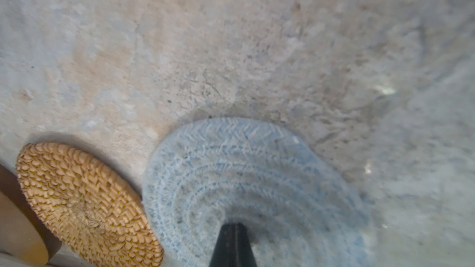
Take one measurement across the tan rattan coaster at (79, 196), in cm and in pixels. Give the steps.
Real size ≈ 10.6 cm
Edge pixels: (22, 149), (158, 266)
Apparent size = √((158 - 22)² + (266 - 149)²) = 179 px
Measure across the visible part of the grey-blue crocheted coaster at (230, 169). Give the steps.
Real size ≈ 9.7 cm
Edge pixels: (145, 172), (369, 246)
Apparent size = √((369 - 145)² + (246 - 172)²) = 236 px
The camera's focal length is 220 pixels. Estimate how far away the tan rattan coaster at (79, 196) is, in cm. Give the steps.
Distance = focal length · real size / apparent size = 220 · 10.6 / 179 = 13.0 cm
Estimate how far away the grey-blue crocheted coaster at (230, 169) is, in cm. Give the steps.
Distance = focal length · real size / apparent size = 220 · 9.7 / 236 = 9.0 cm
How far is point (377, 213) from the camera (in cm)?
7.6
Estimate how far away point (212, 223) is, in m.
0.097
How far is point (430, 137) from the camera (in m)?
0.061
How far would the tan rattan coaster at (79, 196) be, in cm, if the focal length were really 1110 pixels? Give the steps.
Distance = focal length · real size / apparent size = 1110 · 10.6 / 179 = 65.7 cm
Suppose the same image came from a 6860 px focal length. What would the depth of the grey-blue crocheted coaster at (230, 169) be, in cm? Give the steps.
Distance = focal length · real size / apparent size = 6860 · 9.7 / 236 = 282.0 cm
